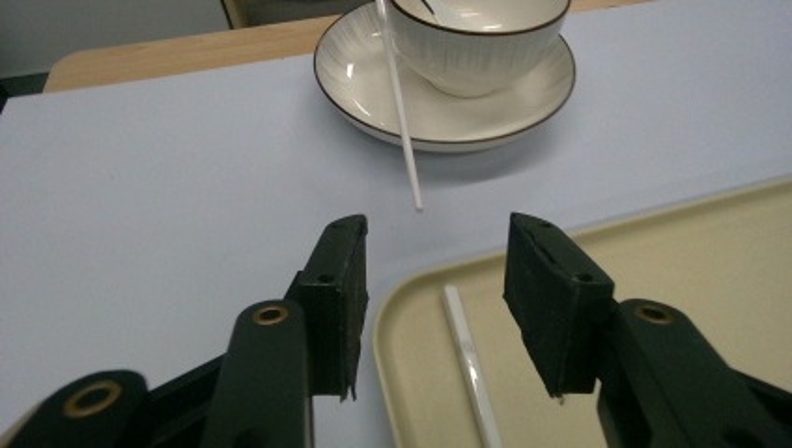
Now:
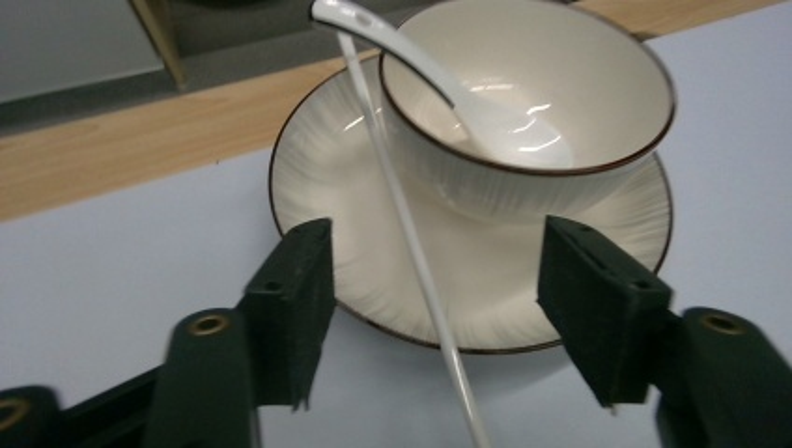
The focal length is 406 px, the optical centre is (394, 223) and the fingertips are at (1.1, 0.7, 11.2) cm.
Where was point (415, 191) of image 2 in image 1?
[409, 74]
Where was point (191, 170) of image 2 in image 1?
[264, 62]
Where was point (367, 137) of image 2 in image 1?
[381, 45]
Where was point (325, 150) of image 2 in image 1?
[353, 52]
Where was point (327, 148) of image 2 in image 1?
[354, 51]
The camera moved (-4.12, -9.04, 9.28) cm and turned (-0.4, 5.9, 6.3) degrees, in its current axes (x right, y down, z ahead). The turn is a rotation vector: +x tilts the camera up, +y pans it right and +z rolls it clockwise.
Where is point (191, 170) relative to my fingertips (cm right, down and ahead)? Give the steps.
In image 1: (264, 62)
Lens distortion: small
With the camera's turn undone = (264, 62) rotated by (0.4, -5.9, -6.3) degrees = (198, 70)
Shift in y = 70 − 170 = -100 px
Pixels from centre = 70 − 223 = -153 px
Depth = (focal length × move down − pixels from centre × move ahead) / shift = (406 × (-9.04) − (-153) × 9.28) / (-100) = (-3670.24 − (-1419.84)) / (-100) = -2250.4 / (-100) = 22.5 cm
Right of the camera = (x − centre x) × depth / focal length = (191 − 394) × 22.5 / 406 = -11.2 cm
Down from the camera = (y − centre y) × depth / focal length = (170 − 223) × 22.5 / 406 = -2.9 cm
Offset = (right, down, depth) − fingertips = (-11.2, -2.9, 22.5) − (1.1, 0.7, 11.2) = (-12.3, -3.6, 11.3) cm
If I closed now, would that point be between the fingertips? no
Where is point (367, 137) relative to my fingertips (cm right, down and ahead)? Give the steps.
In image 1: (381, 45)
Lens distortion: small
With the camera's turn undone = (381, 45) rotated by (0.4, -5.9, -6.3) degrees = (319, 44)
Shift in y = 44 − 137 = -93 px
Pixels from centre = 44 − 223 = -179 px
Depth = (focal length × move down − pixels from centre × move ahead) / shift = (406 × (-9.04) − (-179) × 9.28) / (-93) = (-3670.24 − (-1661.12)) / (-93) = -2009.12 / (-93) = 21.6 cm
Right of the camera = (x − centre x) × depth / focal length = (367 − 394) × 21.6 / 406 = -1.4 cm
Down from the camera = (y − centre y) × depth / focal length = (137 − 223) × 21.6 / 406 = -4.6 cm
Offset = (right, down, depth) − fingertips = (-1.4, -4.6, 21.6) − (1.1, 0.7, 11.2) = (-2.5, -5.3, 10.4) cm
If I closed now, would that point be between the fingertips? no
